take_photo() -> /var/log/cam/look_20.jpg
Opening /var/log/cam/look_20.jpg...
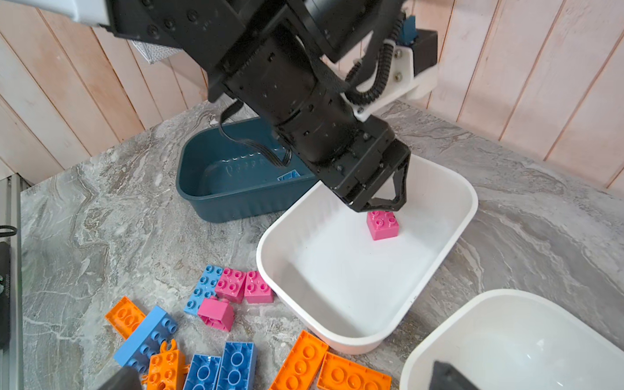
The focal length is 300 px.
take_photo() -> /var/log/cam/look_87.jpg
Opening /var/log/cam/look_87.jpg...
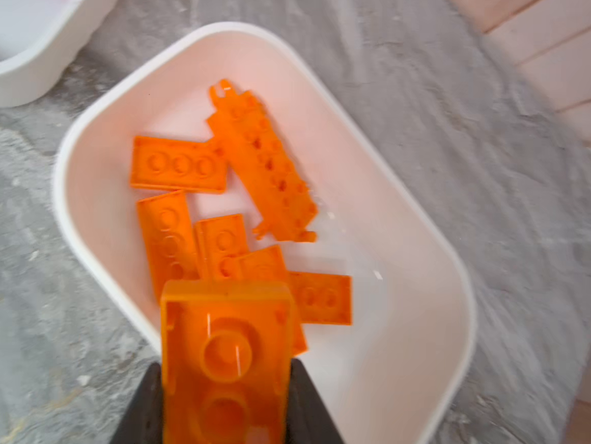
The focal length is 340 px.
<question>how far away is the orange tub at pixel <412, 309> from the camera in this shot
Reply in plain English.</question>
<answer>Seen from the camera, the orange tub at pixel <412, 309> lies at a depth of 27.4 cm.</answer>
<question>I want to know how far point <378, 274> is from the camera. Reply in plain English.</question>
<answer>Looking through the camera, point <378, 274> is about 28.8 cm away.</answer>
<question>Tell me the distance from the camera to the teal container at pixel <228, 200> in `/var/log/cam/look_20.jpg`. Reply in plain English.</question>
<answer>In camera coordinates, the teal container at pixel <228, 200> in `/var/log/cam/look_20.jpg` has a depth of 39.5 cm.</answer>
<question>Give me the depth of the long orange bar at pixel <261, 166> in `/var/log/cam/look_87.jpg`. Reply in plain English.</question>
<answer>The z-distance from the camera to the long orange bar at pixel <261, 166> in `/var/log/cam/look_87.jpg` is 22.5 cm.</answer>
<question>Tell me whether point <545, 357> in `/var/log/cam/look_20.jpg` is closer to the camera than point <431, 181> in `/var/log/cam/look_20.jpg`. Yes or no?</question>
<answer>Yes</answer>
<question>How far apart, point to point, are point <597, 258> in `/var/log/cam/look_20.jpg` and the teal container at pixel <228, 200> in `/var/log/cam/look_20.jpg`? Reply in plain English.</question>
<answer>The segment joining point <597, 258> in `/var/log/cam/look_20.jpg` and the teal container at pixel <228, 200> in `/var/log/cam/look_20.jpg` has a length of 43.7 cm.</answer>
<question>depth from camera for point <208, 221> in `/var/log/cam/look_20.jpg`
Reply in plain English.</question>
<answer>The range from the camera to point <208, 221> in `/var/log/cam/look_20.jpg` is 42.5 cm.</answer>
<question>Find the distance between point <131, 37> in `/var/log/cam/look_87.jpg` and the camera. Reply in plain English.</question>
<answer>The scene depth at point <131, 37> in `/var/log/cam/look_87.jpg` is 21.9 cm.</answer>
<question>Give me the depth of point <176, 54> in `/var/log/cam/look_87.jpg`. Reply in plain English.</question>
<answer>The z-distance from the camera to point <176, 54> in `/var/log/cam/look_87.jpg` is 17.2 cm.</answer>
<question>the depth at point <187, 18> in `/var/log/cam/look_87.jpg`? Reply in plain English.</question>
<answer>The distance from the camera to point <187, 18> in `/var/log/cam/look_87.jpg` is 24.1 cm.</answer>
